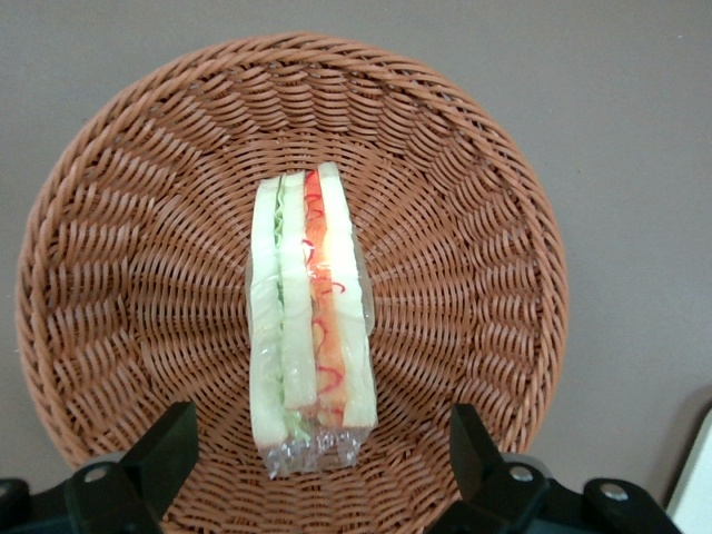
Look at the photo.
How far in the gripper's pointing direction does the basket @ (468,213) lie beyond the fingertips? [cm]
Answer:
11.5cm
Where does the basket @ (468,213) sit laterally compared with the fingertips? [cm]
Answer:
Right: 8.0cm
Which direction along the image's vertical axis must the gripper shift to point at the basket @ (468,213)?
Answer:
Up
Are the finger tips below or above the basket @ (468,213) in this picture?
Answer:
Below
